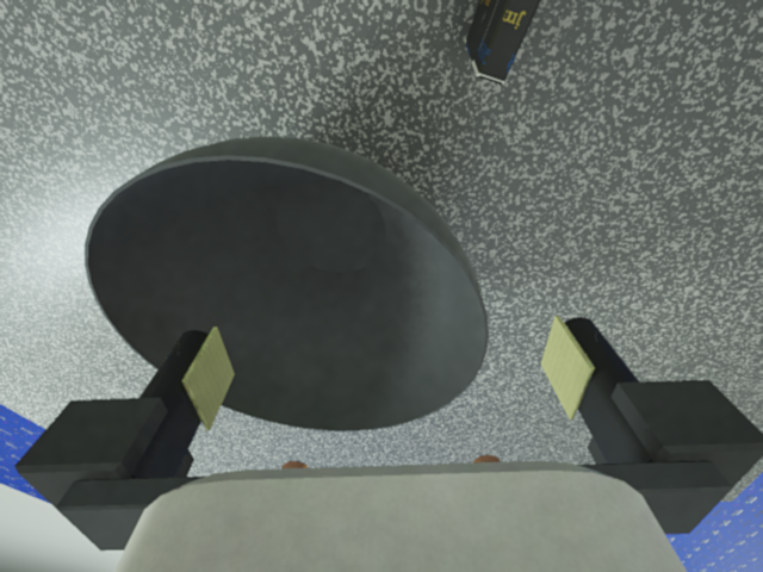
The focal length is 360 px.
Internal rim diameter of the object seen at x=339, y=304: 0.163 metres
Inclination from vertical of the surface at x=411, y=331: 30 deg
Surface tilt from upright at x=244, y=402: 4 deg
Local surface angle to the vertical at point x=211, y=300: 29 deg
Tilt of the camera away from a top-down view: 43 deg
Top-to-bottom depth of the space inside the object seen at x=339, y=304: 0.086 metres
